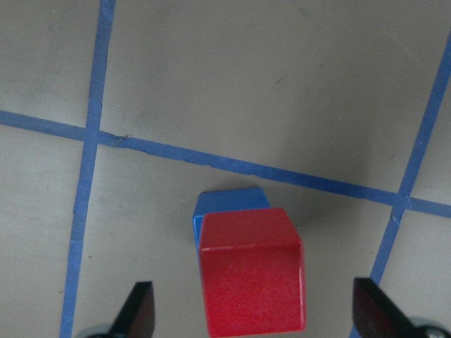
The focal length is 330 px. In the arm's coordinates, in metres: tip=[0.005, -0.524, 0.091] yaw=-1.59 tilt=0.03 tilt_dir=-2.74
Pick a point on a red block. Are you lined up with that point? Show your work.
Red block: at (251, 250)
Where the gripper would land: (251, 286)
Offset right in the image ≈ 0.000 m
Offset up in the image ≈ 0.021 m
Image right, in the arm's axes = (cos(yaw), sin(yaw)) = (cos(-1.59), sin(-1.59)) = (-0.019, -1.000)
Image up, in the arm's axes = (-sin(yaw), cos(yaw)) = (1.000, -0.019)
Move = offset right × image right + offset up × image up = 0.000 × (-0.019, -1.000) + 0.021 × (1.000, -0.019) = (0.021, 0.000) m
Goal = tip + move = (0.005, -0.524) + (0.021, 0.000) = (0.026, -0.524) m
Distance to move = √(0.021² + 0.000²) = 0.021 m
Lined up (within 0.02 m)? 0.021 ≥ 0.02, so no
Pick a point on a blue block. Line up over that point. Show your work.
Blue block: at (248, 198)
Where the gripper would land: (251, 286)
Offset right in the image ≈ 0.003 m
Offset up in the image ≈ 0.028 m
Image right, in the arm's axes = (cos(yaw), sin(yaw)) = (cos(-1.59), sin(-1.59)) = (-0.019, -1.000)
Image up, in the arm's axes = (-sin(yaw), cos(yaw)) = (1.000, -0.019)
Move = offset right × image right + offset up × image up = 0.003 × (-0.019, -1.000) + 0.028 × (1.000, -0.019) = (0.028, -0.004) m
Goal = tip + move = (0.005, -0.524) + (0.028, -0.004) = (0.033, -0.528) m
Distance to move = √(0.028² + (-0.004)²) = 0.028 m
Lined up to begin with (within 0.02 m)? 0.028 ≥ 0.02, so no
